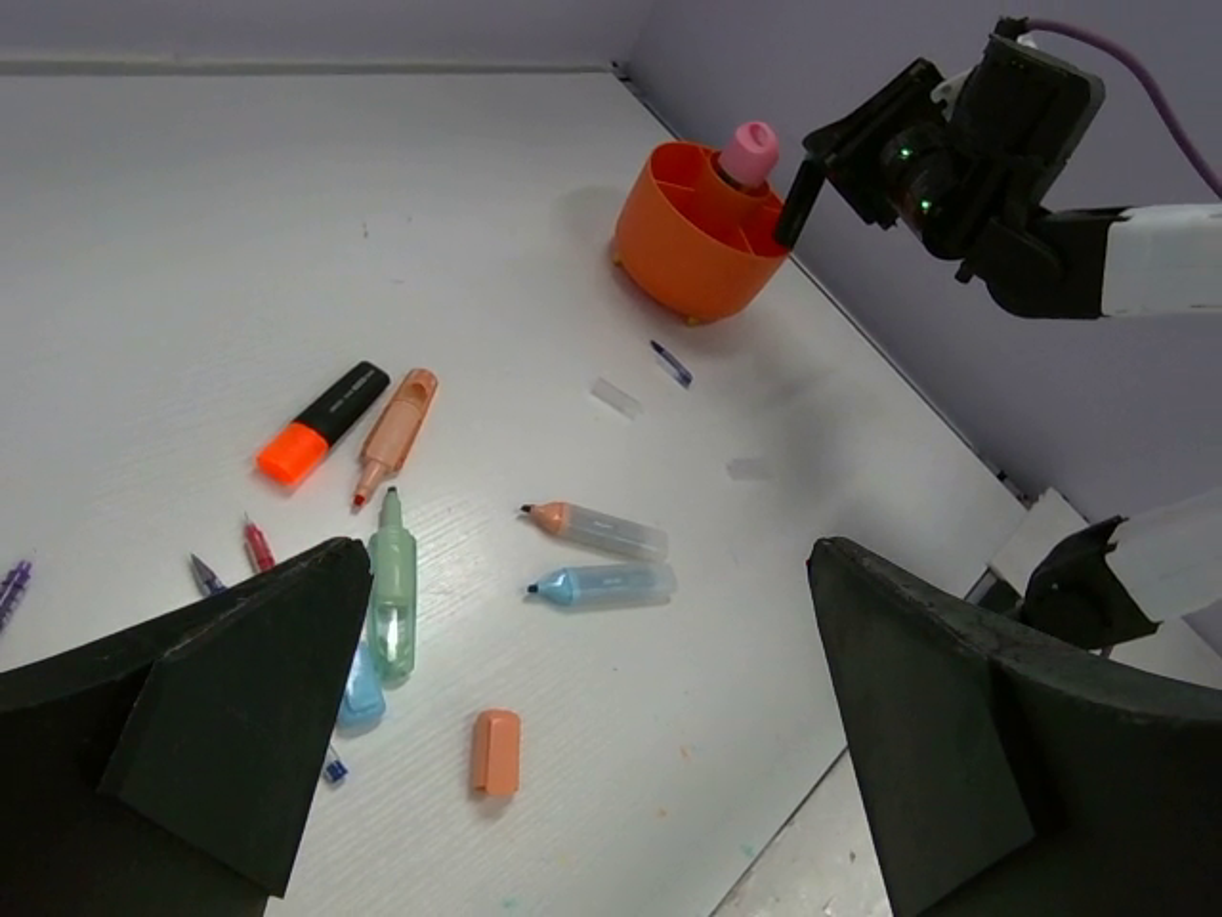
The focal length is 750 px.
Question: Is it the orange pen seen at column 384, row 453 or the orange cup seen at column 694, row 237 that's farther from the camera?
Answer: That's the orange cup.

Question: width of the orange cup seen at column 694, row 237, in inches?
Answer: Probably around 5.4 inches.

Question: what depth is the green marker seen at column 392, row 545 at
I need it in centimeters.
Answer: Somewhere near 41.3 centimeters.

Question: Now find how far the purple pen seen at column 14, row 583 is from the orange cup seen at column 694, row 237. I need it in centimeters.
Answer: Approximately 48.4 centimeters.

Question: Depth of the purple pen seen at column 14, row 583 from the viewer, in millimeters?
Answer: I'd estimate 332 millimeters.

